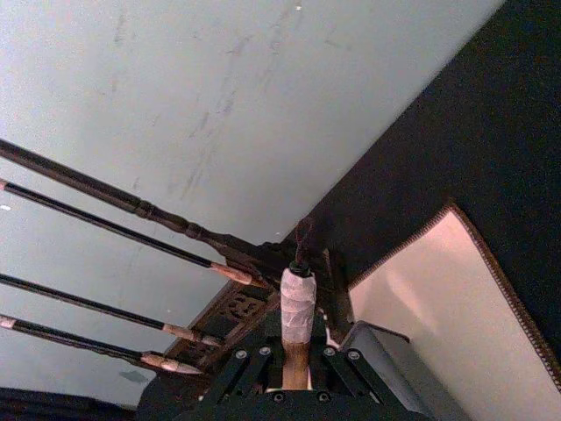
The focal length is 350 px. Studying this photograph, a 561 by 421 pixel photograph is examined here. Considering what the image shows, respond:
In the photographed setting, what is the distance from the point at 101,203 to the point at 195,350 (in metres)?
0.23

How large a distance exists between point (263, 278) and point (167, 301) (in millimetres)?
403

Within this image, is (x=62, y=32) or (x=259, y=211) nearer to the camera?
(x=62, y=32)

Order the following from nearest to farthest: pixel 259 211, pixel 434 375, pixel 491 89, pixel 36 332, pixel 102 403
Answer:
1. pixel 434 375
2. pixel 491 89
3. pixel 36 332
4. pixel 259 211
5. pixel 102 403

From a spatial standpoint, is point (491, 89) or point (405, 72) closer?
point (491, 89)

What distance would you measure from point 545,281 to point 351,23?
0.867ft

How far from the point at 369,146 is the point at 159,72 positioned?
246mm

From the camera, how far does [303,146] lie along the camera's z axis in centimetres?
41.1

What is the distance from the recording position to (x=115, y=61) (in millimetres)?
341

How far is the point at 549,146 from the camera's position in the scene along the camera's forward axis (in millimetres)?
219

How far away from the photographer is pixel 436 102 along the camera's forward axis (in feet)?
1.09

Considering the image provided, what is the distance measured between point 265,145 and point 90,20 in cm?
20.7

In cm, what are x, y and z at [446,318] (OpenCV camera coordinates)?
(11.4, 7.3, 23.2)

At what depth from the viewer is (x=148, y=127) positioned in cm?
39.0

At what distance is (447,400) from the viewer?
0.20 m

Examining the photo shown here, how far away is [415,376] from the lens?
0.20 meters

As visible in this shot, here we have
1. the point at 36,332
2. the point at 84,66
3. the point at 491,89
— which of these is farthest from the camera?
the point at 36,332

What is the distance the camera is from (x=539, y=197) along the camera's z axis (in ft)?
0.70

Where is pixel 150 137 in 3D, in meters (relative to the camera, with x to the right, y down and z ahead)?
(-0.149, -0.085, 0.399)

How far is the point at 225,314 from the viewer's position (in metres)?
0.35

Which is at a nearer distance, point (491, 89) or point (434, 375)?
point (434, 375)

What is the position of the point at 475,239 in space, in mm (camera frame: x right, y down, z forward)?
(136, 20, 236)

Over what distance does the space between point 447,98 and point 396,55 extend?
68mm
